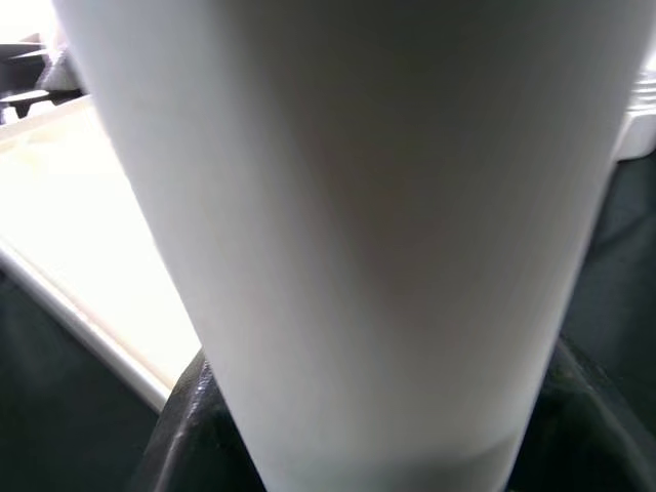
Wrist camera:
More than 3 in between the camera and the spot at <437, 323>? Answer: no
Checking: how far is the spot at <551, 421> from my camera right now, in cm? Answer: approximately 6.1 cm
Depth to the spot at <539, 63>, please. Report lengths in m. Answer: approximately 0.043 m
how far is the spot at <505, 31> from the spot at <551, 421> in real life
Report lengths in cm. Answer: approximately 5.4 cm
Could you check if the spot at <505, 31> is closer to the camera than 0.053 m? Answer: yes
